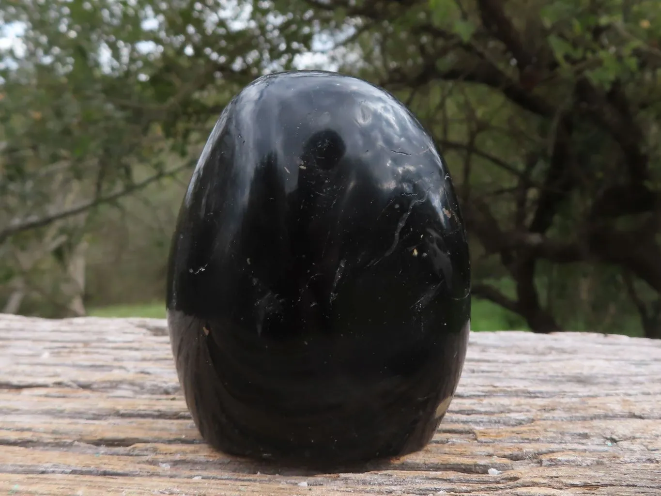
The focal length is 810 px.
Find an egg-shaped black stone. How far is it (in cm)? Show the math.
Position in the image: (320, 277)
Edges: (317, 73), (320, 462)
Apparent size = √((320 − 317)² + (462 − 73)²) = 389 px
Actual size ≈ 10.3 cm
Distance = focal length × actual size ÷ apparent size = 810 × 10.3 ÷ 389 = 21.4 cm
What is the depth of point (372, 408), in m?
0.216
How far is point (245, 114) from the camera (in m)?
0.218
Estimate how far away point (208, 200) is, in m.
0.217
